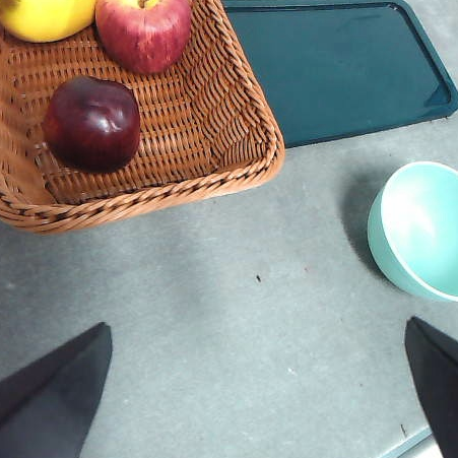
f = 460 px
[request] Turning the photo 90 degrees so its right edge becomes the bottom, would the plum be below or above the gripper? Format: JSON
[reply] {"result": "above"}
[request] After a vertical cut through the gripper's center, which piece, right or left, should I keep to get rid of the banana? Format: JSON
[reply] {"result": "right"}
[request] Which way should the camera pan to bring the plum to the middle of the frame: right or left? Format: JSON
[reply] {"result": "left"}
[request] If a banner gradually covered the image from the top down, which of the plum or the apple would be hidden first? Format: JSON
[reply] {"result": "the apple"}
[request] In the unaltered camera image, is the apple to the right or left of the gripper? Format: JSON
[reply] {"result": "left"}
[request] Were this image turned on its side counterclockwise, would the banana be shown above or below the apple? Format: JSON
[reply] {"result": "below"}
